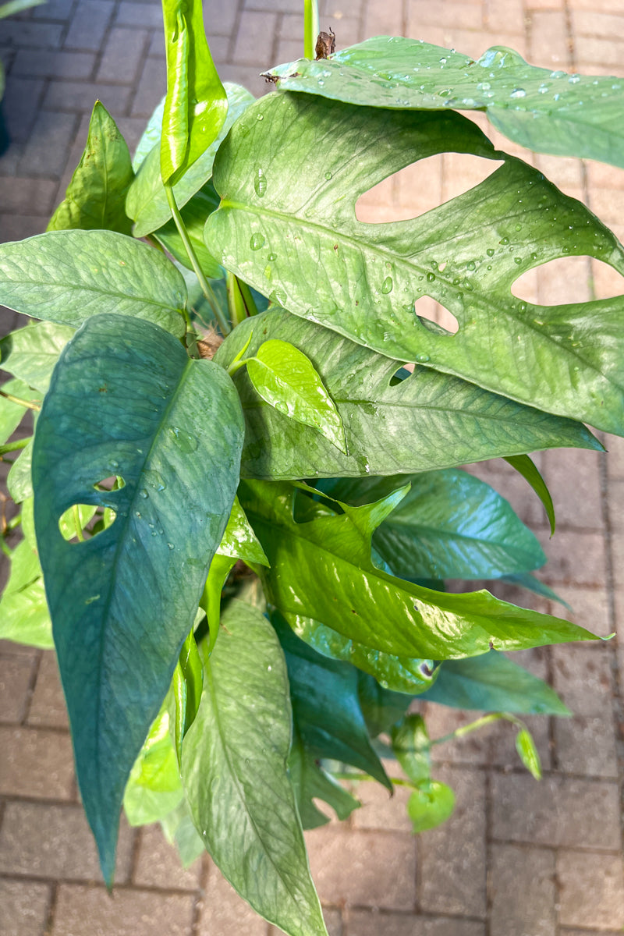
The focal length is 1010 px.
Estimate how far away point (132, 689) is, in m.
0.462
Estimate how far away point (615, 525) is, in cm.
153.3
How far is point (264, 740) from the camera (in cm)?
68.5
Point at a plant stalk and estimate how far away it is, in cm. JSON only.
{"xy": [195, 261], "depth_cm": 66.2}
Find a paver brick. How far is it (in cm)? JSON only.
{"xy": [455, 851], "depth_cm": 131.9}
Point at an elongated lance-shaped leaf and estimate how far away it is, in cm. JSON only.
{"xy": [145, 540], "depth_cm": 49.4}
